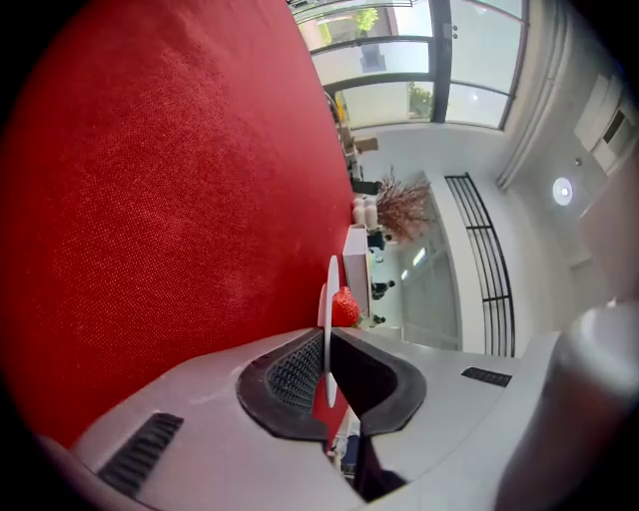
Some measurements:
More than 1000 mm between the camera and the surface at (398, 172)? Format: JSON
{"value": true}
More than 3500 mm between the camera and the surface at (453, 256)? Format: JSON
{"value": false}
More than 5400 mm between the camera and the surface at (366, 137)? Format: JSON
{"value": false}
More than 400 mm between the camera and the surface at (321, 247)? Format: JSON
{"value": false}
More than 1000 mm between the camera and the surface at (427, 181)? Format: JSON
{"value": true}
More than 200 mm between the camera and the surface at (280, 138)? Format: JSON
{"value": false}
